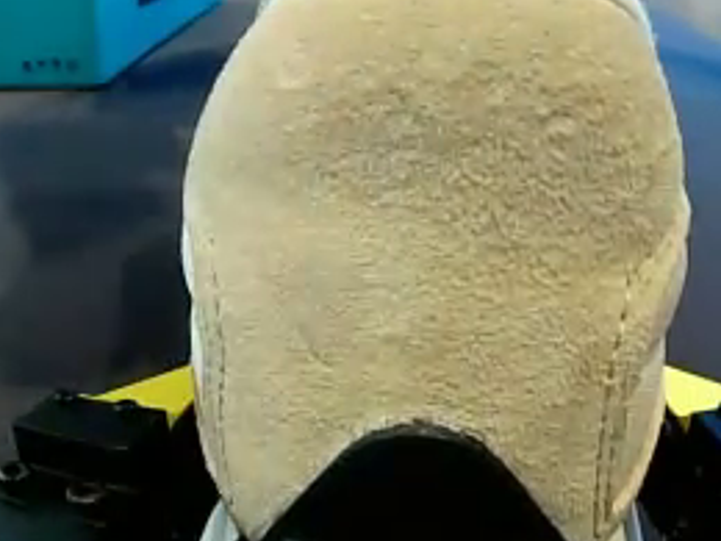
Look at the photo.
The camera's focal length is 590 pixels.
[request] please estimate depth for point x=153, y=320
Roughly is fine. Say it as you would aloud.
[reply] one hundred eighty-seven millimetres
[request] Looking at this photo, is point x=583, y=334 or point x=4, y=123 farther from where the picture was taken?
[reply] point x=4, y=123
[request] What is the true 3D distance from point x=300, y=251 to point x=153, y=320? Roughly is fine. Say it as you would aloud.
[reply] one hundred thirty-one millimetres
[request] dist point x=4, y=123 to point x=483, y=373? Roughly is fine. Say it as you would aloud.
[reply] three hundred sixty-two millimetres
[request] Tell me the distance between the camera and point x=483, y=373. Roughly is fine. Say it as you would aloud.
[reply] seventy millimetres
